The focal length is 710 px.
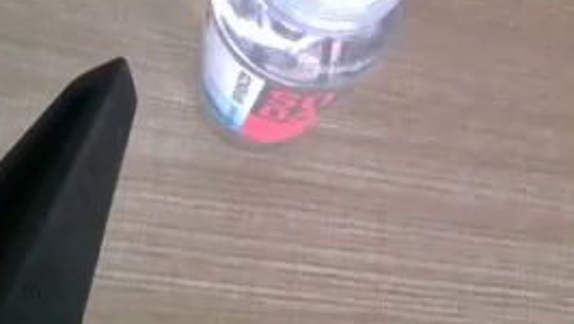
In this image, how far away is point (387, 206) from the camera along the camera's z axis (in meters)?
0.349

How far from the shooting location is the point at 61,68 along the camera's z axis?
0.336 metres

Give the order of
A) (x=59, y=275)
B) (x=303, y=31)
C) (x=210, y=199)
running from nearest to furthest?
(x=59, y=275) → (x=303, y=31) → (x=210, y=199)

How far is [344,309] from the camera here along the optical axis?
1.119ft

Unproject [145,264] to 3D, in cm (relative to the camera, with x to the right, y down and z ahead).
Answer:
(-6.3, 4.6, 33.1)

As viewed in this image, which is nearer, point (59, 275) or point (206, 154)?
point (59, 275)

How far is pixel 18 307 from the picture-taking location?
0.080m

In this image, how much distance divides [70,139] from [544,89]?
321 millimetres

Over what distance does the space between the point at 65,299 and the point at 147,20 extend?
26.8 cm

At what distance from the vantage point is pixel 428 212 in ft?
1.154

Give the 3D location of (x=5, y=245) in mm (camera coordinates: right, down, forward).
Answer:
(-33, 10, 86)

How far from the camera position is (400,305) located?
1.131ft

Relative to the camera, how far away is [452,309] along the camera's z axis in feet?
1.140

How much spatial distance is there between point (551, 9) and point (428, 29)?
7.5cm

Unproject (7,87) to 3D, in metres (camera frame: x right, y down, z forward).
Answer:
(-0.126, -0.035, 0.332)

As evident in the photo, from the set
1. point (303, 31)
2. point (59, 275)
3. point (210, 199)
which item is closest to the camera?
point (59, 275)

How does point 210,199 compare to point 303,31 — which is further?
point 210,199

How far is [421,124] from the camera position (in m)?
0.357

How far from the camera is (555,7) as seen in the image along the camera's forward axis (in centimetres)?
37.7

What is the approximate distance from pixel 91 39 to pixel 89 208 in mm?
253

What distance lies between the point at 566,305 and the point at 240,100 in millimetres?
224

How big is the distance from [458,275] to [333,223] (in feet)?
0.225
